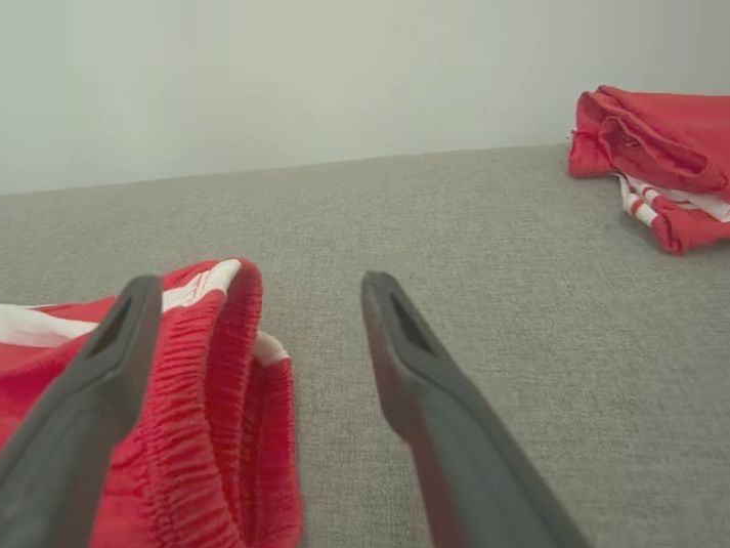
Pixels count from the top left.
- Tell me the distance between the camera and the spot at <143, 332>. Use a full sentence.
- Relative to the camera, the spot at <143, 332> sits at a depth of 3.5 in.
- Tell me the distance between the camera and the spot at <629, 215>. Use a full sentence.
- Relative to the camera, the spot at <629, 215> sits at a depth of 12.2 in.
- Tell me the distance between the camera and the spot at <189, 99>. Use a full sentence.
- Relative to the camera, the spot at <189, 99> sits at a depth of 22.3 in.
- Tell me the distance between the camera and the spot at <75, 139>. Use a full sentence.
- Relative to the camera, the spot at <75, 139> sits at a depth of 23.3 in.
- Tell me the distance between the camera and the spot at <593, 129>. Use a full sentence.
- Relative to the camera, the spot at <593, 129> sits at a depth of 14.1 in.
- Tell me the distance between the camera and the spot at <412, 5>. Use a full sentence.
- Relative to the camera, the spot at <412, 5> sits at a depth of 20.5 in.
